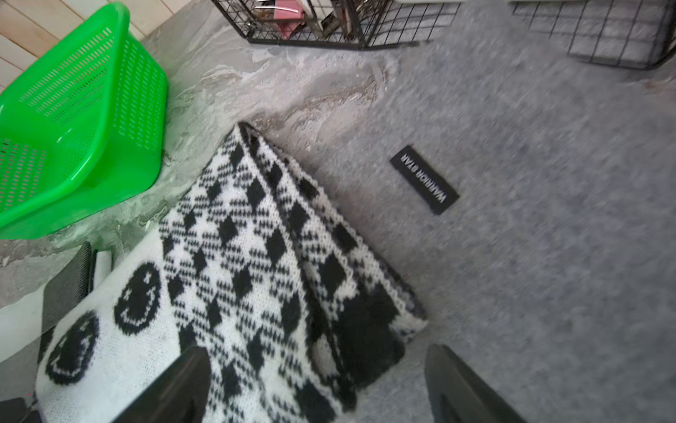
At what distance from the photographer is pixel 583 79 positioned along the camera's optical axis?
16.0 centimetres

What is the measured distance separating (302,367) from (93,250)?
1.234ft

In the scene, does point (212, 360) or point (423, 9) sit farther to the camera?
point (423, 9)

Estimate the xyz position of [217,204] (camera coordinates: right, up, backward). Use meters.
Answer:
(-0.105, 0.006, -0.238)

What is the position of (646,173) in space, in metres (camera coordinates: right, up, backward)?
(0.152, 0.018, -0.146)

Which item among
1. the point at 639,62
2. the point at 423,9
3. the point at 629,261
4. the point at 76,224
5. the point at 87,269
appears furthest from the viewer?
the point at 76,224

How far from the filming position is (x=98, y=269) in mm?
354

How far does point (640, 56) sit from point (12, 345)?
29.22 inches

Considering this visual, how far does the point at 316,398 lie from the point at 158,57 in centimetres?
56.1

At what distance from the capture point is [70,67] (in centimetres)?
41.3

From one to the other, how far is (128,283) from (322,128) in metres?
0.248

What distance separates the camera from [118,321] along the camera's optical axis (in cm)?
26.2

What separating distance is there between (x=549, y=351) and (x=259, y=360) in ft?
0.523

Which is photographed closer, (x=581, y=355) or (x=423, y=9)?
(x=581, y=355)

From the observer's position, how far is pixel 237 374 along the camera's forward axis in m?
0.184

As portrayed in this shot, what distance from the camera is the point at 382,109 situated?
219 mm

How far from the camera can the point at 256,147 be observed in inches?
9.50

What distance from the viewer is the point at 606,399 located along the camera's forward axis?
0.139 meters

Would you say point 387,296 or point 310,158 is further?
point 310,158

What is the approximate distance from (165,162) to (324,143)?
248 millimetres

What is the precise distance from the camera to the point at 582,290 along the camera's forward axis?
0.149m

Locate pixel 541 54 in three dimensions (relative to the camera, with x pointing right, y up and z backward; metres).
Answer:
(0.118, 0.086, -0.167)

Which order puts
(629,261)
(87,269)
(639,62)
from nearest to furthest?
(629,261) → (639,62) → (87,269)
